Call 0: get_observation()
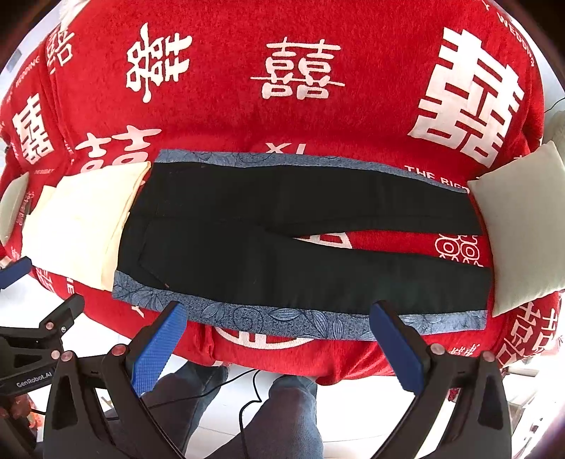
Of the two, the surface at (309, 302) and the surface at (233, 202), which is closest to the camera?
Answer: The surface at (309, 302)
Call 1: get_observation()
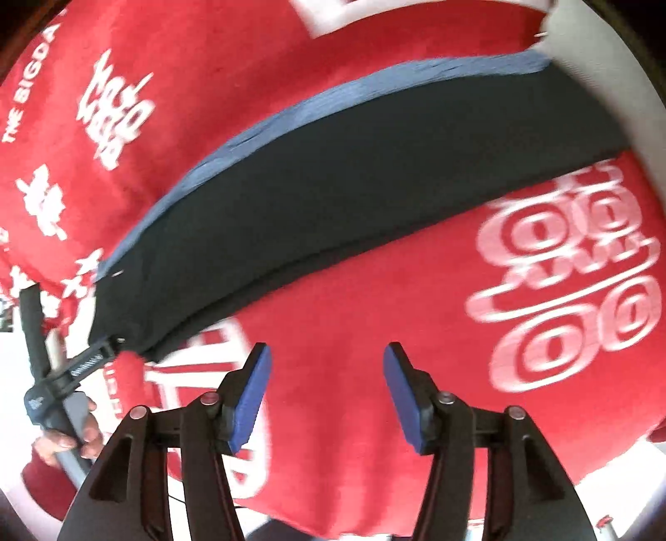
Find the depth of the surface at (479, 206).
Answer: About 160 mm
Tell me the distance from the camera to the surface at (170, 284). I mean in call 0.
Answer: About 370 mm
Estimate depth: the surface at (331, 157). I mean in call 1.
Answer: About 218 mm
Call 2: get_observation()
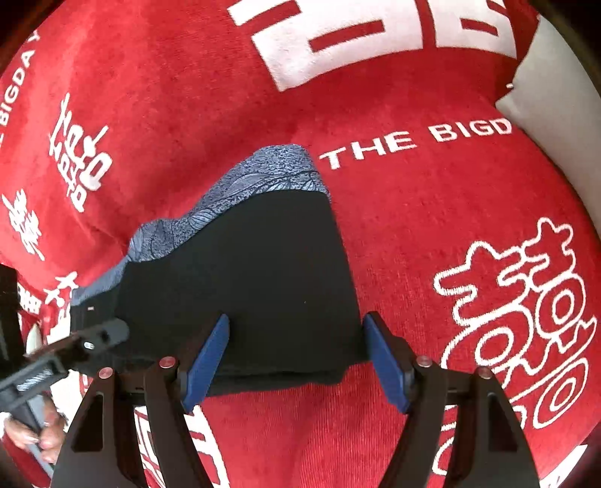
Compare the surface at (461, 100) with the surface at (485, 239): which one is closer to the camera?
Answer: The surface at (485, 239)
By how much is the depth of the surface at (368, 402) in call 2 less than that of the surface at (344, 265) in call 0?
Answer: 240 mm
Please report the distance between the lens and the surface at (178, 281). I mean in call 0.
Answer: About 373 mm
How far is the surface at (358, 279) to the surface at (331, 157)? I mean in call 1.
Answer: About 119 mm
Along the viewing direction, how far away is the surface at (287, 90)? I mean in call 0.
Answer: About 374 mm
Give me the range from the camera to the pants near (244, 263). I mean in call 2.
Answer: About 134 mm
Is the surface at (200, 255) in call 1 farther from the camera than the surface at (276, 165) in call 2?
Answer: Yes
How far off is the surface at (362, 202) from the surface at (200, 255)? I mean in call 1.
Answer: About 195 mm
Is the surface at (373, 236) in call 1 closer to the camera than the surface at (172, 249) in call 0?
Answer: Yes
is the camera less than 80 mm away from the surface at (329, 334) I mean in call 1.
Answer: No
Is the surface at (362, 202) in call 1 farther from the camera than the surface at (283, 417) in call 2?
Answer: Yes
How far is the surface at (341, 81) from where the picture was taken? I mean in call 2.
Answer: About 179 mm
